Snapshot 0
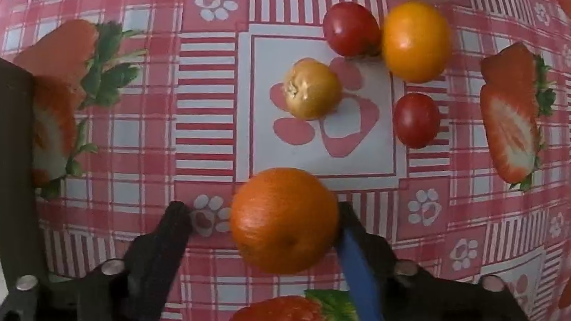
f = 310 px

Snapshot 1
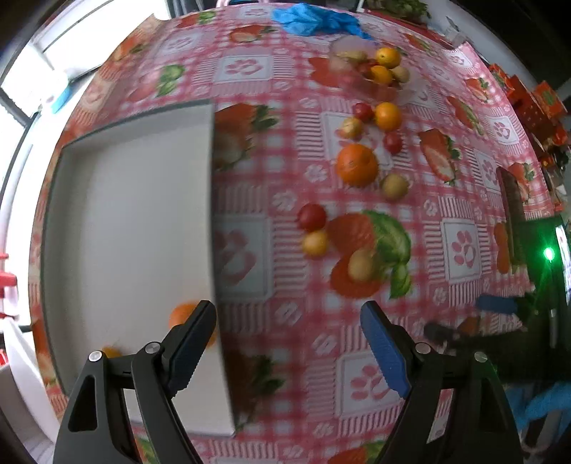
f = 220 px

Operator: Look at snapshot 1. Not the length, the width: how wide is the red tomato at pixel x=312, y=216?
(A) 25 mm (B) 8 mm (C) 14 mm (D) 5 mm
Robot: A
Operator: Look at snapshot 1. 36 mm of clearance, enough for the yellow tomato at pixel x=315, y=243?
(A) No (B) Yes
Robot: B
